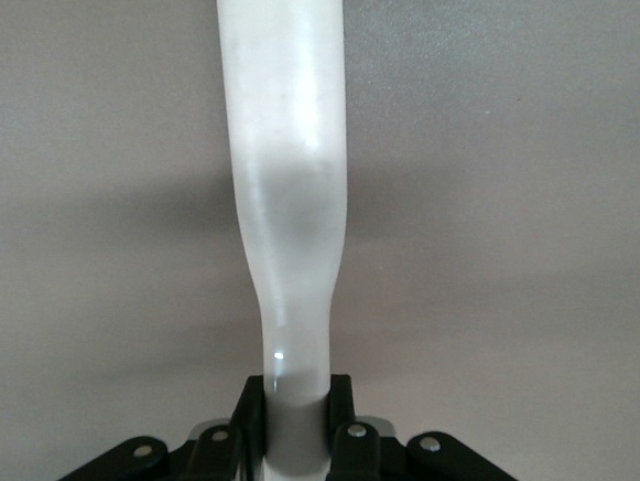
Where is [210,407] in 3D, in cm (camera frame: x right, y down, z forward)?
(-6.1, 9.3, 23.8)

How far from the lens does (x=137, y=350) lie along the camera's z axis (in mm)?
230

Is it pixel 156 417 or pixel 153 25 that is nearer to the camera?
pixel 153 25

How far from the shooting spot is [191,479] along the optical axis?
92mm

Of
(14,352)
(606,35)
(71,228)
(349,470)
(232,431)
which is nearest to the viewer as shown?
(349,470)

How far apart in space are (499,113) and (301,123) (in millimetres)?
100

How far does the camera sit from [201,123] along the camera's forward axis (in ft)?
0.641

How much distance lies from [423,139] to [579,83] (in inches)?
2.77

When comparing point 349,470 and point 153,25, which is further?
point 153,25

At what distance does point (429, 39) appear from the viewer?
0.591 feet

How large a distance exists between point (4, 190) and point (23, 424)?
5.42 inches

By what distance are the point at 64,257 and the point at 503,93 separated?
0.740 ft

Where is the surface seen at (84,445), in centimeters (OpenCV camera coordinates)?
(-13.8, 12.0, 24.9)

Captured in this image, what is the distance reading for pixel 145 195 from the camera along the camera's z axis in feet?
0.677

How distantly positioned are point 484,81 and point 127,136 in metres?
0.163

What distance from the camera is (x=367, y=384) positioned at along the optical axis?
0.228 m

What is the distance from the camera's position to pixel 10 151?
203mm

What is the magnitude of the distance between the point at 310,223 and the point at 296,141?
2.7 centimetres

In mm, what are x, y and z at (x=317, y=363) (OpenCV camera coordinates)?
(-1, 44, 152)

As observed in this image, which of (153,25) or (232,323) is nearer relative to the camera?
(153,25)

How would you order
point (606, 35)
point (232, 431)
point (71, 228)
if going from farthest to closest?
point (71, 228)
point (606, 35)
point (232, 431)

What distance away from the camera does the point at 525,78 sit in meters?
0.183

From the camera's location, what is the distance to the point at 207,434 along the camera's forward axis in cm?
11.7
